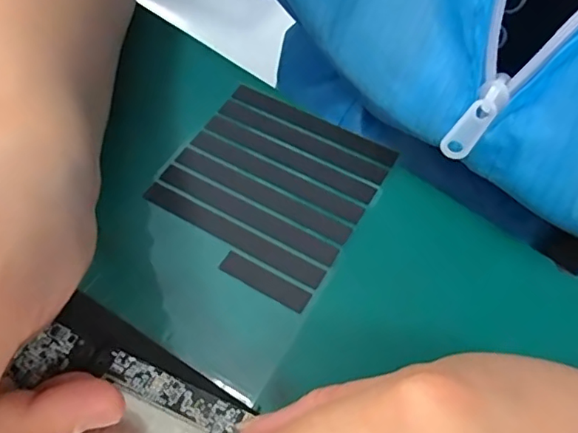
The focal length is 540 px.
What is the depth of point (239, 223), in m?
0.240
